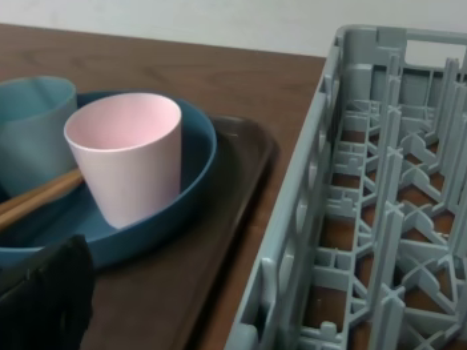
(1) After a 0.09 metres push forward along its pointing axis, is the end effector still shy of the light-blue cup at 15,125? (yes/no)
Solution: Yes
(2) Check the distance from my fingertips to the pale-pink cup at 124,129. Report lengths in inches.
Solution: It measures 10.4 inches.
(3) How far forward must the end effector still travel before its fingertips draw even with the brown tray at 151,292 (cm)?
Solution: About 13.6 centimetres.
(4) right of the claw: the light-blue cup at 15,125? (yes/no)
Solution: No
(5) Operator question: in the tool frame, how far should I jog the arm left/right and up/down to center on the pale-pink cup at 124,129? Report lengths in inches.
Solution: Shift 5.2 inches left and 3.0 inches down.
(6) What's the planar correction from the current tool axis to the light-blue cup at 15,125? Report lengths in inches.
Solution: You'd move 7.5 inches left and 2.2 inches down.
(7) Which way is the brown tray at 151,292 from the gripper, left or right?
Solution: That's left.
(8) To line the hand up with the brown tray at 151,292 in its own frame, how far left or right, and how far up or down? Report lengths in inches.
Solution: You'd move 3.8 inches left and 6.1 inches down.
